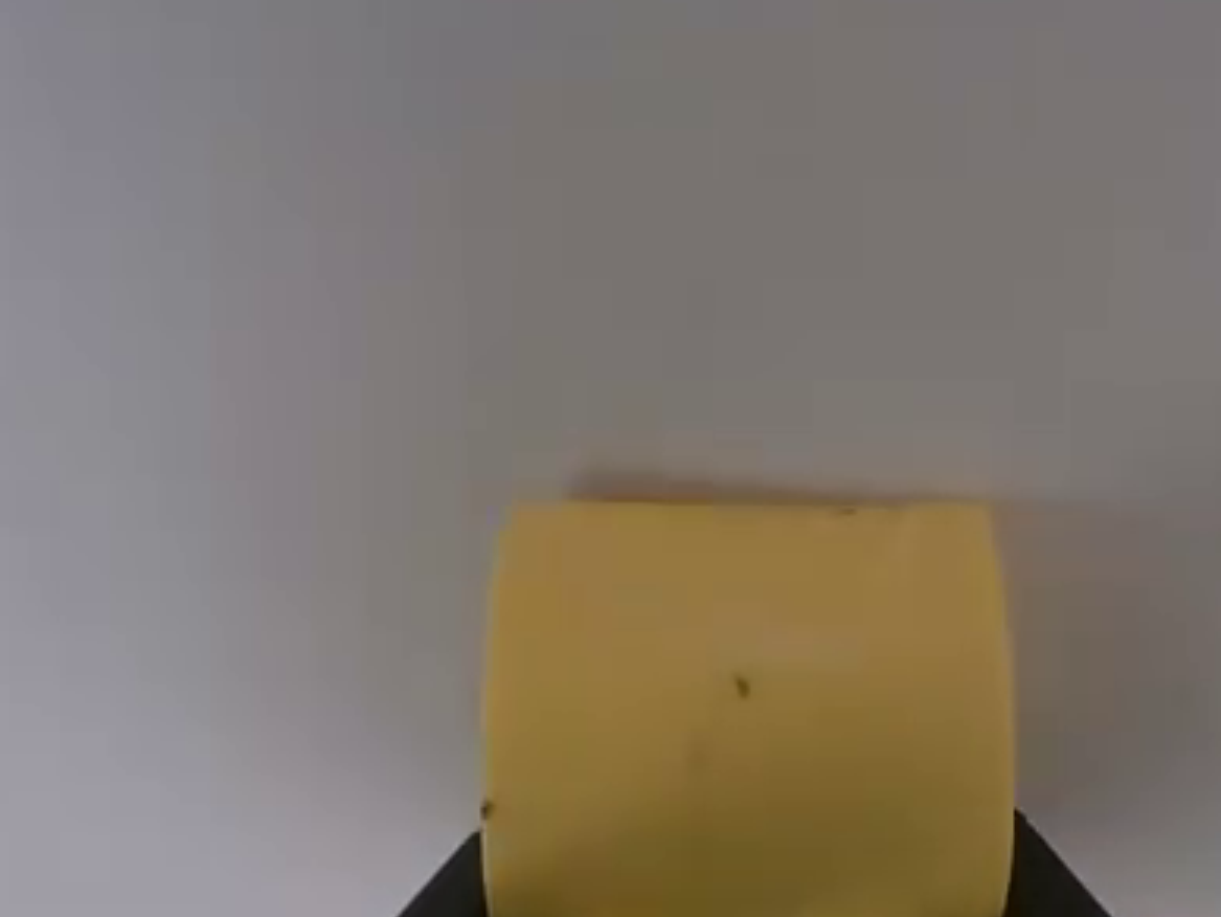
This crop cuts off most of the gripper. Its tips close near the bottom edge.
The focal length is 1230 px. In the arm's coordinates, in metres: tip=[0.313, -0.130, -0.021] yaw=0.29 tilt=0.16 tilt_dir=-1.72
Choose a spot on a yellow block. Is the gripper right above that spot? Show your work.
Yellow block: pixel (745, 730)
Going straight down, the gripper lands at: (745, 887)
Error right in the picture ~ 0.001 m
Error up in the picture ~ 0.027 m
Picture right, in the arm's axes = (cos(yaw), sin(yaw)) = (cos(0.29), sin(0.29)) = (0.958, 0.286)
Picture up, in the arm's axes = (-sin(yaw), cos(yaw)) = (-0.286, 0.958)
Move = error right * picture right + error up * picture up = 0.001 * (0.958, 0.286) + 0.027 * (-0.286, 0.958) = (-0.007, 0.026) m
Goal = tip + move = (0.313, -0.130) + (-0.007, 0.026) = (0.306, -0.104) m
Distance to move = sqrt((-0.007)**2 + 0.026**2) = 0.027 m
Lined up (within 0.02 m)? 0.027 >= 0.02, so no
